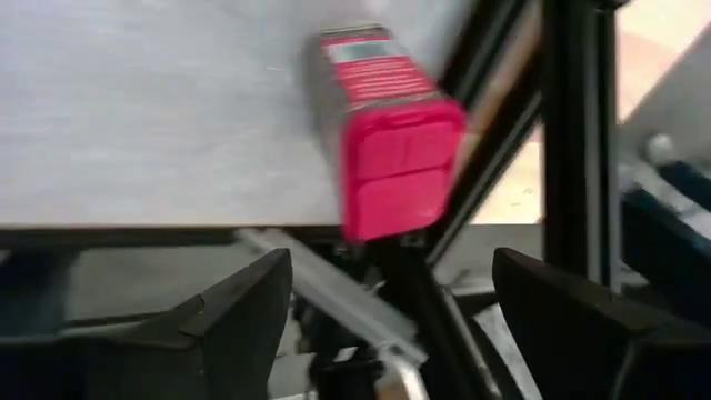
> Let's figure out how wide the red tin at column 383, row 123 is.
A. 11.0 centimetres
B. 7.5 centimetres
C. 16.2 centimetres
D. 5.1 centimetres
D
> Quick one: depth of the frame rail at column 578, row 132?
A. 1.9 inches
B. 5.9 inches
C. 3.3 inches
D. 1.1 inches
B
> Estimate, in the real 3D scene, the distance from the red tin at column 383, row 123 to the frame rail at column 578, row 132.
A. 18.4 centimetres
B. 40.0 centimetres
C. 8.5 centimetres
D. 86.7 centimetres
C
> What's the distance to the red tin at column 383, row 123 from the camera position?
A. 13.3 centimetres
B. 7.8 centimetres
A
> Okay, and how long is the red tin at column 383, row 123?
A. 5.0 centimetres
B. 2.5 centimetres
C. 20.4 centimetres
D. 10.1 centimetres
D
